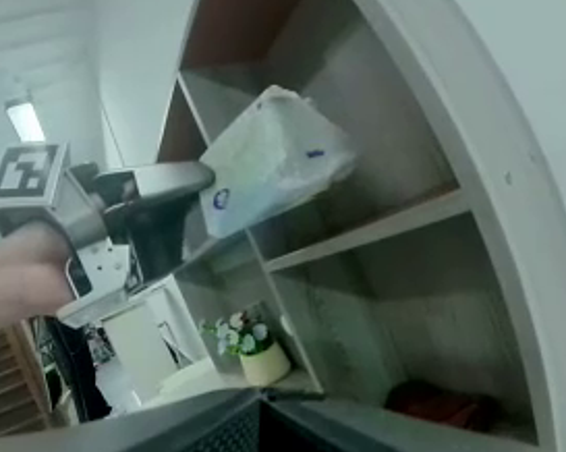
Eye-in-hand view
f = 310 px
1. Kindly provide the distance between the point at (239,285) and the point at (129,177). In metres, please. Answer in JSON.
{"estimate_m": 0.616}
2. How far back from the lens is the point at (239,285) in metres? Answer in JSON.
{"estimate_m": 0.824}
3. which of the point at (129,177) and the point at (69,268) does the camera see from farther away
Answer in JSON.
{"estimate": "point at (129,177)"}
